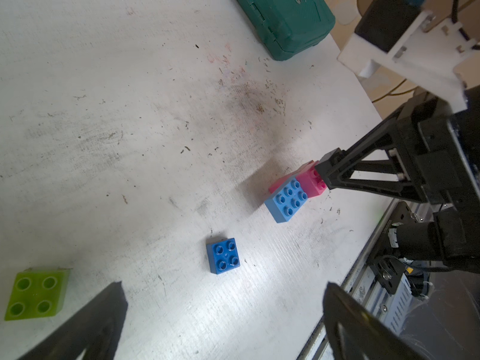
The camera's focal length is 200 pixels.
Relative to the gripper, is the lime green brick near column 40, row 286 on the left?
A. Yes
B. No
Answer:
A.
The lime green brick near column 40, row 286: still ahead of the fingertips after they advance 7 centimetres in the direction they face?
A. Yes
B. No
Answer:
B.
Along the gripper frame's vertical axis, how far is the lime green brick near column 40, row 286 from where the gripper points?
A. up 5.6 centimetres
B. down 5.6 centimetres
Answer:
B.
